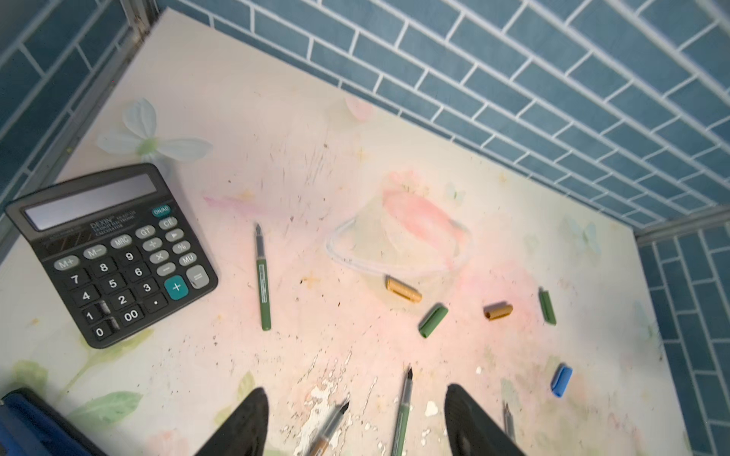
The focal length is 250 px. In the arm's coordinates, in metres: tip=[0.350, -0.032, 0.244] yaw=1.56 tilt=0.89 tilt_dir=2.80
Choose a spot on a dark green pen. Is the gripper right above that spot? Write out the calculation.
Dark green pen: at (262, 271)
Going straight down, the gripper lands at: (278, 368)
Error right in the picture ≈ -0.029 m
Error up in the picture ≈ 0.103 m
Picture right, in the arm's axes = (cos(yaw), sin(yaw)) = (cos(1.56), sin(1.56)) = (0.011, 1.000)
Picture up, in the arm's axes = (-sin(yaw), cos(yaw)) = (-1.000, 0.011)
Move = error right × picture right + error up × picture up = -0.029 × (0.011, 1.000) + 0.103 × (-1.000, 0.011) = (-0.103, -0.028) m
Goal = tip + move = (0.350, -0.032) + (-0.103, -0.028) = (0.247, -0.060) m
Length of the move = √((-0.103)² + (-0.028)²) = 0.107 m
Lined up (within 0.02 m)? 0.107 ≥ 0.02, so no
